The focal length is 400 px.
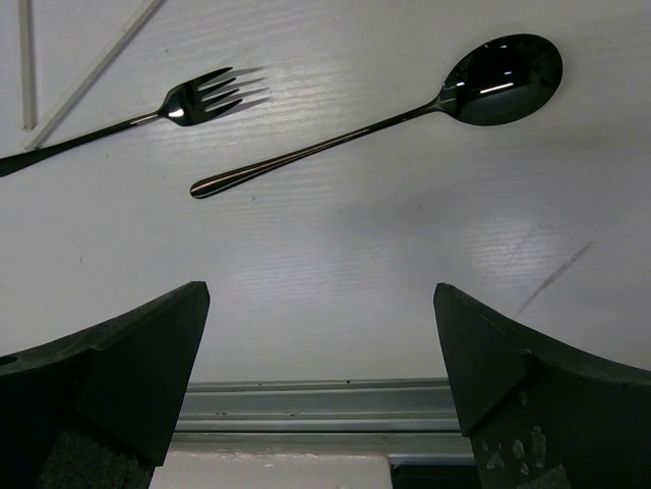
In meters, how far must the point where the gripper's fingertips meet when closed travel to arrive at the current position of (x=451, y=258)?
0.114

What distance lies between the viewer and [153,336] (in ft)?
0.349

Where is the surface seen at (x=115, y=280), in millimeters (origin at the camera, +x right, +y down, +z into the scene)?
(-159, 28, 287)

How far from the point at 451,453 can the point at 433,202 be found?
7.36 inches

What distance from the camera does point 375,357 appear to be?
269 millimetres

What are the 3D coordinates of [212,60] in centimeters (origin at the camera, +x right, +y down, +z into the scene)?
(-6.8, -10.1, 22.1)

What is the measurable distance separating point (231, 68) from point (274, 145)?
4.7 centimetres

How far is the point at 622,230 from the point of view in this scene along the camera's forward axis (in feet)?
0.698

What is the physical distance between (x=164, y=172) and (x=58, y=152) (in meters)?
0.075

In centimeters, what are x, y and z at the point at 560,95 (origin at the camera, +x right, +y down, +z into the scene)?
(11.2, -7.3, 19.6)

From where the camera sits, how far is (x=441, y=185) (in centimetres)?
22.2

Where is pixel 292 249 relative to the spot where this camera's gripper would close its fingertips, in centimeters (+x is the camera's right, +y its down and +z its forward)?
(-2.1, -1.4, 10.3)

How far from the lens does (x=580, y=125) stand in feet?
0.653

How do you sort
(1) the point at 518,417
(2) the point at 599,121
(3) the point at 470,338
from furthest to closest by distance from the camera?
1. (2) the point at 599,121
2. (3) the point at 470,338
3. (1) the point at 518,417

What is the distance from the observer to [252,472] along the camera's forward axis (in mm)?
321

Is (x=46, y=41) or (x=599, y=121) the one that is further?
(x=46, y=41)

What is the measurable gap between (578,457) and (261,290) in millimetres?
221

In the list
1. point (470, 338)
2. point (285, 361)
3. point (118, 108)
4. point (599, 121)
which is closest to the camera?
point (470, 338)

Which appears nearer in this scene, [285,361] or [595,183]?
[595,183]

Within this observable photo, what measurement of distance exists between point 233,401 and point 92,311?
129 millimetres

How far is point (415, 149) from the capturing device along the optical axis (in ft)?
0.714

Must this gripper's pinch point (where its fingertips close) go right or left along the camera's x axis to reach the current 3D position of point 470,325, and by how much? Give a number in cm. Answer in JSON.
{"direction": "right", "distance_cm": 4.4}

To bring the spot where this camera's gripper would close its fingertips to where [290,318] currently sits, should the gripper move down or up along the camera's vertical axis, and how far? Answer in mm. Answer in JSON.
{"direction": "down", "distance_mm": 33}

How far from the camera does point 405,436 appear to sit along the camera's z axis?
0.985 ft

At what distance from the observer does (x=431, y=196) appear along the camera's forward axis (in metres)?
0.225

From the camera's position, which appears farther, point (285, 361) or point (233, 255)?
point (285, 361)

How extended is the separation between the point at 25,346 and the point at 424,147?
0.353m
